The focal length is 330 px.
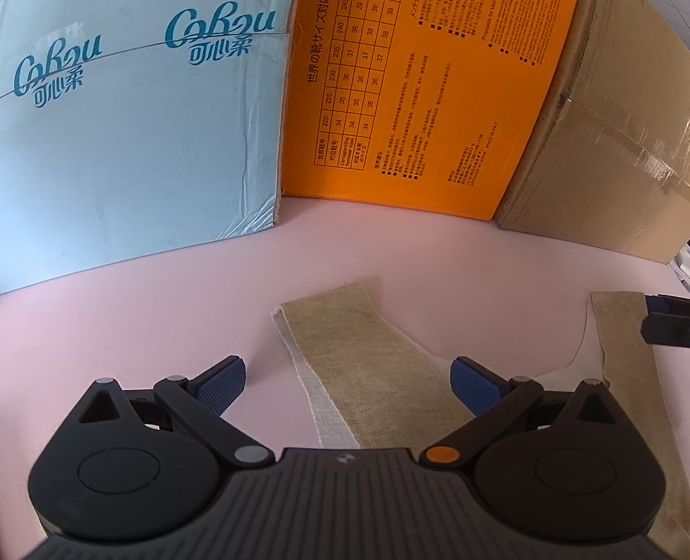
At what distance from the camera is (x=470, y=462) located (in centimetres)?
5.8

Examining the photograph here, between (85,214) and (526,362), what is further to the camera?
(526,362)

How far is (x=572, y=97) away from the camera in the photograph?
178mm

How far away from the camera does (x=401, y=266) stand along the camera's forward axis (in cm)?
23.0

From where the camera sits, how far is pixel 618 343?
8.34 inches

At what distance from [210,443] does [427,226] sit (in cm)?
24.3

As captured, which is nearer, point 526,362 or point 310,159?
point 526,362

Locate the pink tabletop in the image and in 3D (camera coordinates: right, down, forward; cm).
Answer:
(171, 324), at (-10.1, 2.6, 16.9)

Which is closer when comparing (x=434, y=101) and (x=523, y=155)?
(x=434, y=101)

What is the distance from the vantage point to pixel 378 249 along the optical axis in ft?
0.79

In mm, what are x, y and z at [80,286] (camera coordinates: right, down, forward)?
(-183, 4, 172)

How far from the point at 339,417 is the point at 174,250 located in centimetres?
15.8

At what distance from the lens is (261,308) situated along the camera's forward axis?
0.19 metres

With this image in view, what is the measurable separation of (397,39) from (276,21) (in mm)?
92

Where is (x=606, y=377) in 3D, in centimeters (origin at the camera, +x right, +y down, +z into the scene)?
(20.3, 7.6, 18.4)

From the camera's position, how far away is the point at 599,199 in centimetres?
25.6

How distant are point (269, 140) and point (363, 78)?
0.274 feet

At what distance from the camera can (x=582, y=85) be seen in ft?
0.55
